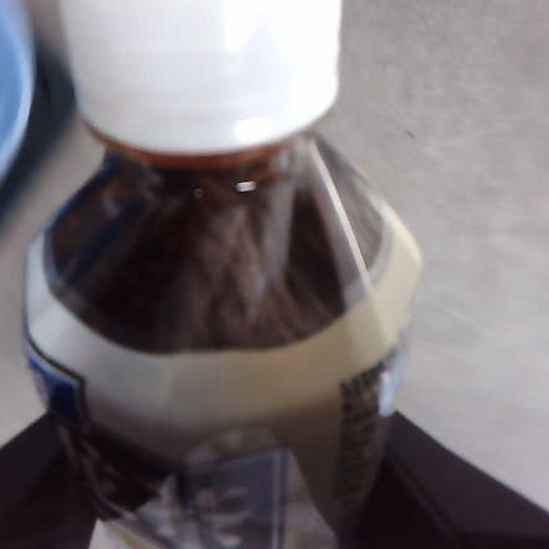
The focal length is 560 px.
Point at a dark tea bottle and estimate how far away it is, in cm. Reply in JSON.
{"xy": [221, 286], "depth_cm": 7.5}
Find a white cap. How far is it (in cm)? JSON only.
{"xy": [204, 53], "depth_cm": 10.5}
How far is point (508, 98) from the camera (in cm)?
48.0
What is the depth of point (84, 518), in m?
0.096
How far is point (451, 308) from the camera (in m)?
0.429
